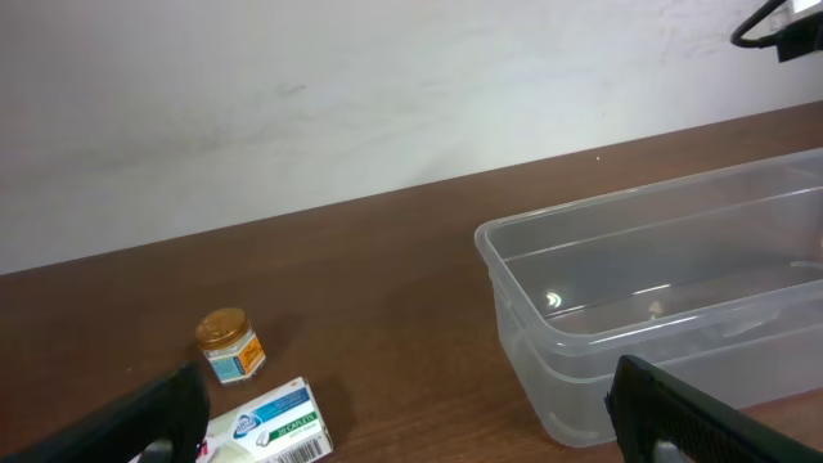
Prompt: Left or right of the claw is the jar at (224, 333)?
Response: left

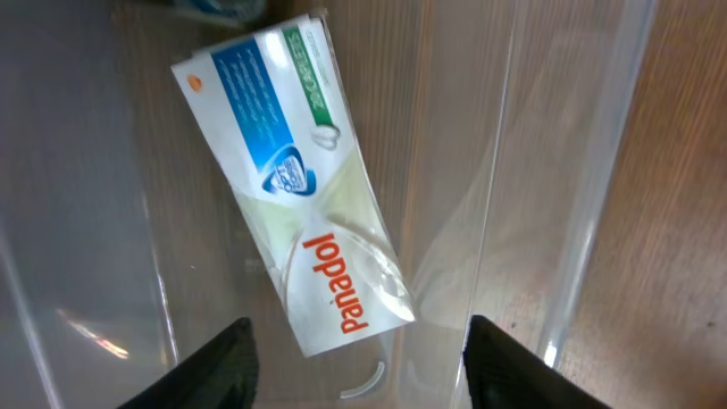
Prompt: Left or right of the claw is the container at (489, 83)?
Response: right

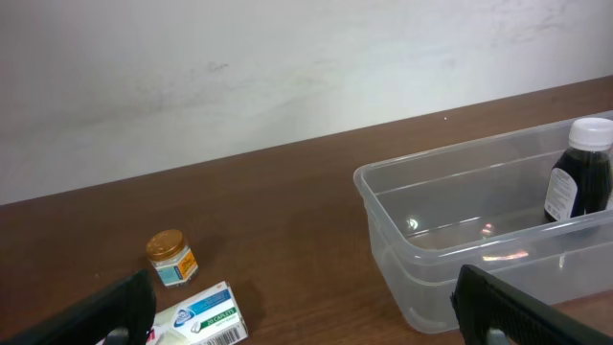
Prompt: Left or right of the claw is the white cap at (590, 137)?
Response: right

